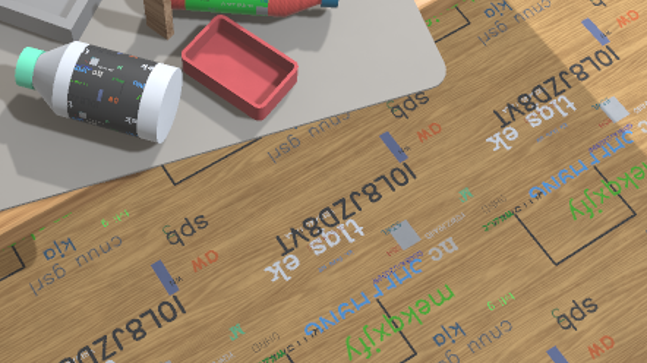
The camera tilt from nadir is 27°.
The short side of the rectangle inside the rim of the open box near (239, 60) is 45 millimeters.
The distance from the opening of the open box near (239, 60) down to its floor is 16 millimeters.
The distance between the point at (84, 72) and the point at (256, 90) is 136 millimeters.
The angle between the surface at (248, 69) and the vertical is 90°.
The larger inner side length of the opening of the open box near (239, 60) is 73 millimeters.
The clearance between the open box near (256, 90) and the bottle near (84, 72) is 16 millimeters.
